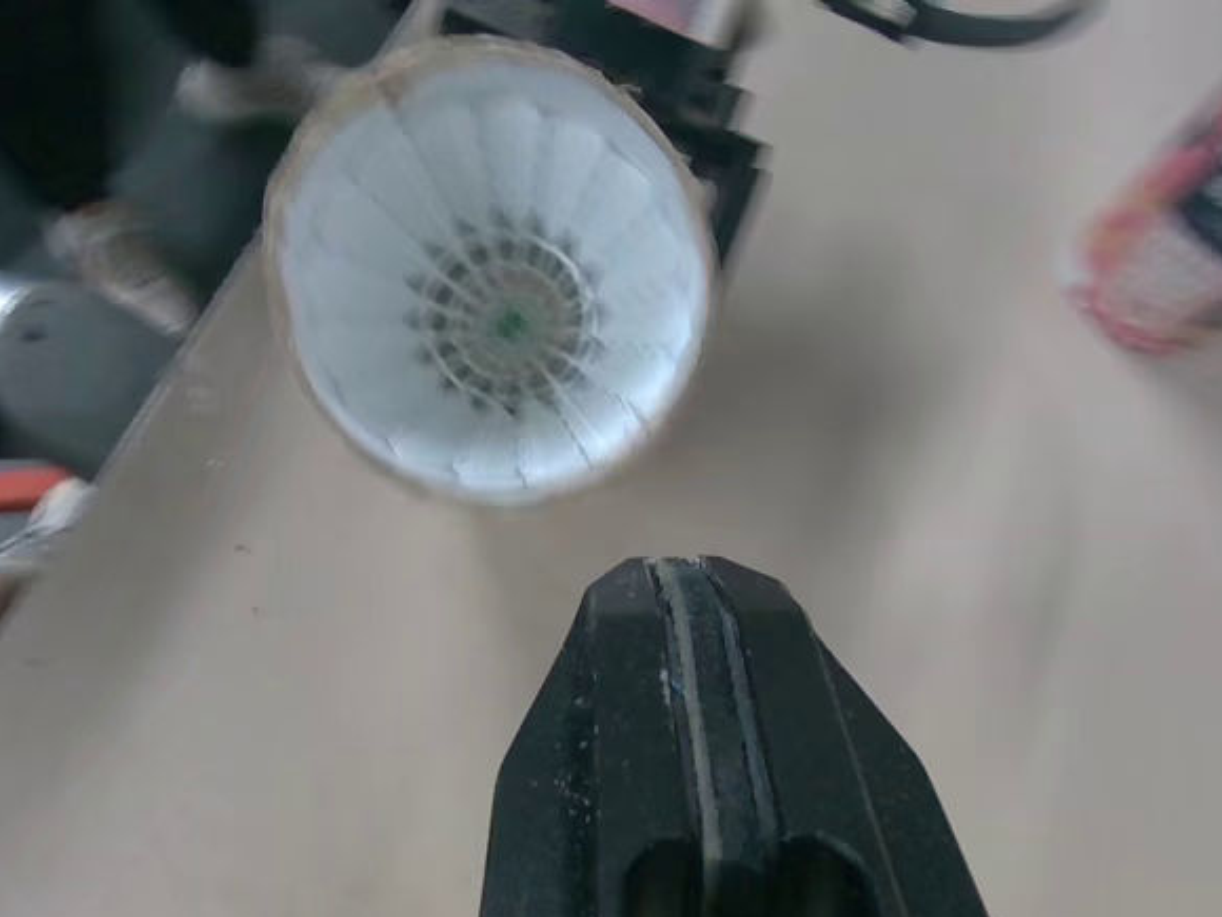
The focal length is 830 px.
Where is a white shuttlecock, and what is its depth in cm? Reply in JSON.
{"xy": [489, 241], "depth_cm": 15.2}
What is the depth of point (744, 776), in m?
0.061
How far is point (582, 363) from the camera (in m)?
0.160
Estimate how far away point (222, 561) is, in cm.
24.0
